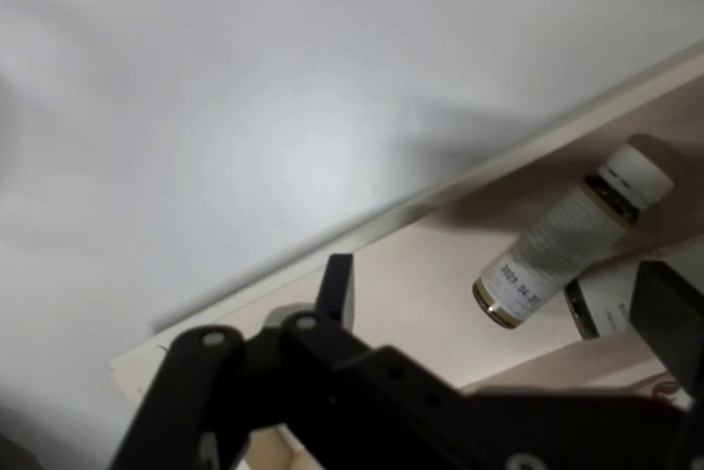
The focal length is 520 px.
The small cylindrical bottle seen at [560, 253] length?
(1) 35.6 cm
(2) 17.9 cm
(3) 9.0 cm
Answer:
(3)
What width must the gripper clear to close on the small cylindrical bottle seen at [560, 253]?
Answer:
2.6 cm
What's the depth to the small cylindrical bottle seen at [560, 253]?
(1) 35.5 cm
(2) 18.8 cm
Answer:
(2)
